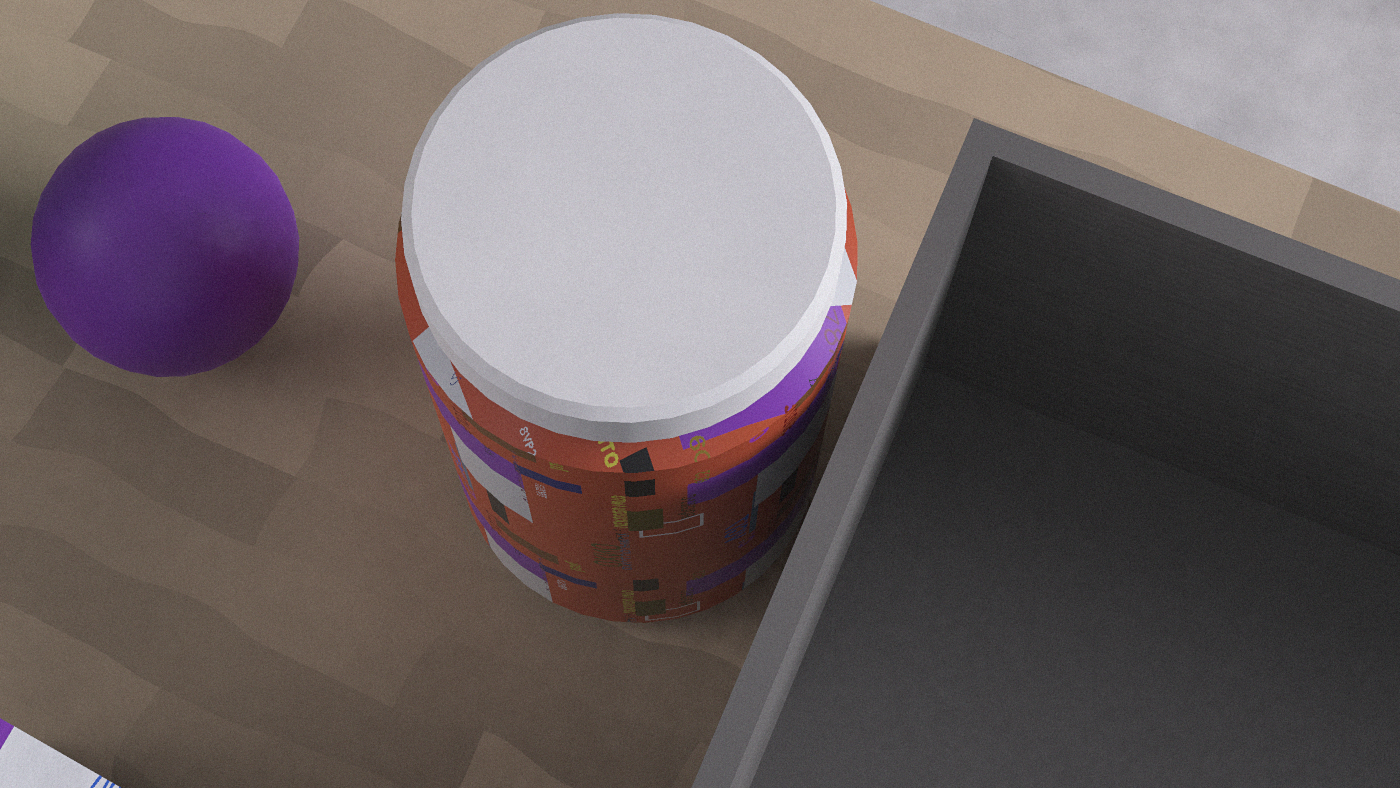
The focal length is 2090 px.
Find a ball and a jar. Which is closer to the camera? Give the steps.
Ball: pixel (165, 246), depth: about 45.0 cm
Jar: pixel (629, 307), depth: about 35.2 cm
Comparison: 35.2 < 45.0
Closer: jar
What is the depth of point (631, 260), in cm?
35.5
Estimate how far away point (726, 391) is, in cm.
34.8
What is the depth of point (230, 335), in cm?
46.6
